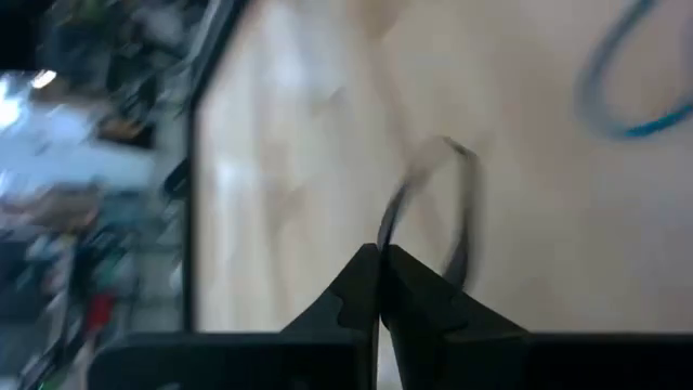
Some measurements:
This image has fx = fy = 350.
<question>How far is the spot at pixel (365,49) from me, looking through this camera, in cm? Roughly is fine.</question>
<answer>24 cm</answer>
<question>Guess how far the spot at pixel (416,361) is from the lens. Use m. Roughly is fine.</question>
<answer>0.07 m</answer>
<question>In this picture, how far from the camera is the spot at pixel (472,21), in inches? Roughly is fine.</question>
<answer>7 in</answer>
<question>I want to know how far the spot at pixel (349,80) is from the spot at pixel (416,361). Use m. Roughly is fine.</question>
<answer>0.22 m</answer>
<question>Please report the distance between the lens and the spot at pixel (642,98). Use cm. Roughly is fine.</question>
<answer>11 cm</answer>
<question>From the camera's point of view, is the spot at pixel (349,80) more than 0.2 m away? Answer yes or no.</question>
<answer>Yes</answer>
